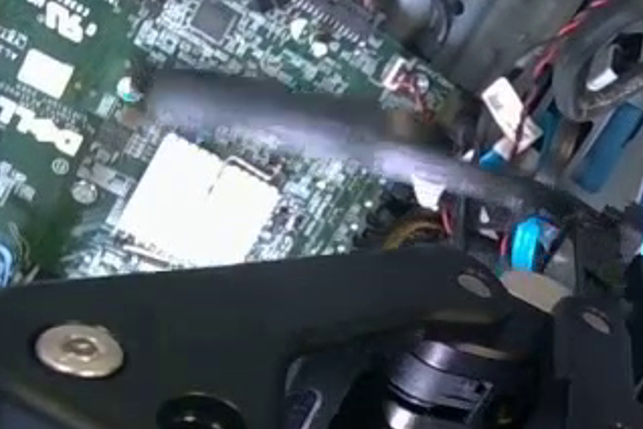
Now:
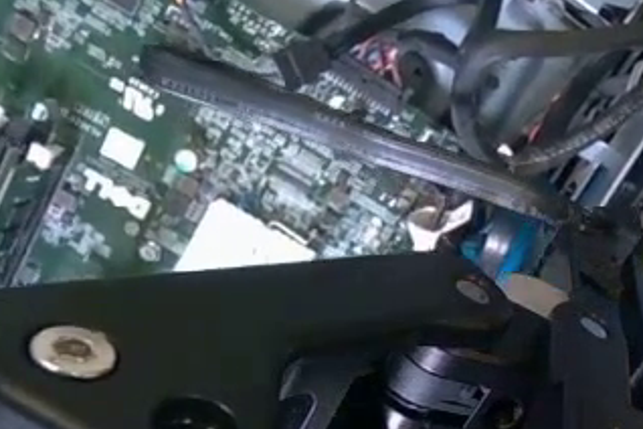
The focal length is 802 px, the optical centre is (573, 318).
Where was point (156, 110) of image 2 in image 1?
[87, 30]
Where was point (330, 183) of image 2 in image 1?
hidden
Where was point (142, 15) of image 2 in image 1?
out of view
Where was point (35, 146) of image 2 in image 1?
out of view
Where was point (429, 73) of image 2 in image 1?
out of view
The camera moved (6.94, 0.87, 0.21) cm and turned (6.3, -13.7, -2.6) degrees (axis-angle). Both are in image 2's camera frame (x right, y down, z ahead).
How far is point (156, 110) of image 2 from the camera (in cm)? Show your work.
Match in image 1: (87, 30)
Lens distortion: small
Corrected for the turn = (87, 30) rotated by (-6.3, 13.7, 2.6) degrees = (340, 135)
Disparity in x = 340 - 156 = 184 px
Pixels from centre = 340 - 573 = -233 px
Depth = (focal length · move right - pixels from centre · move ahead) / disparity = (802 · 6.94 - (-233) · 0.21) / 184 = (5565.88 - (-48.93)) / 184 = 5614.81 / 184 = 30.5 cm
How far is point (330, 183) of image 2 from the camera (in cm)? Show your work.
Match in image 1: hidden, so can't triangulate
Estimated depth ≈ 32.2 cm
